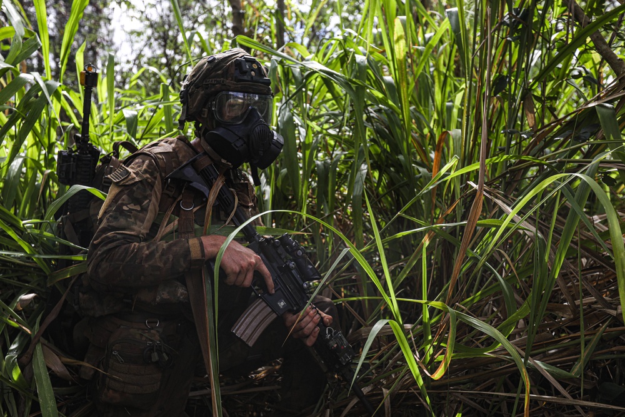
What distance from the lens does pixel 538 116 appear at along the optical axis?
6.58 ft

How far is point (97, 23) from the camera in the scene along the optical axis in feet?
21.7

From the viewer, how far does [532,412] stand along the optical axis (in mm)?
1462

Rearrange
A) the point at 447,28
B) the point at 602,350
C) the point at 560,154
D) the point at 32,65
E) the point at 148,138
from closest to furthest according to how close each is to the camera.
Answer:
the point at 602,350, the point at 560,154, the point at 447,28, the point at 148,138, the point at 32,65

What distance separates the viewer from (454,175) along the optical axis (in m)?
1.45

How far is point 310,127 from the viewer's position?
85.3 inches

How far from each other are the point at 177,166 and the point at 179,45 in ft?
13.3

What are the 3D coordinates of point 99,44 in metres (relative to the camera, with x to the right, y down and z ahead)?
(-3.15, -2.42, 7.41)

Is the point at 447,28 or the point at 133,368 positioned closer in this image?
the point at 133,368

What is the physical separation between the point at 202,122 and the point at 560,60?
1176mm

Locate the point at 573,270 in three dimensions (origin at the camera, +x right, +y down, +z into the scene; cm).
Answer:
(73, 17, 140)

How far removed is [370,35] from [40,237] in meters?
1.44

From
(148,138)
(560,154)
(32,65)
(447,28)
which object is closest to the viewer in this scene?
(560,154)

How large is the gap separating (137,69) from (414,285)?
5.30 m

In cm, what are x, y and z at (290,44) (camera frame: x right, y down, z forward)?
(-9, -68, 210)

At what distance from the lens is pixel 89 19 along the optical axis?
20.4ft

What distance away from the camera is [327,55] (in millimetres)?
2104

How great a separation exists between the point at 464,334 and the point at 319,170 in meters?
0.79

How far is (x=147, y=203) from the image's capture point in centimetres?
152

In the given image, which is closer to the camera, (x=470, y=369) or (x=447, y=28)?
(x=470, y=369)

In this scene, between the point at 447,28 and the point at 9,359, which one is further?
the point at 447,28

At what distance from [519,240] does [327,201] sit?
75 centimetres

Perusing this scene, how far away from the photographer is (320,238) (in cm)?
201
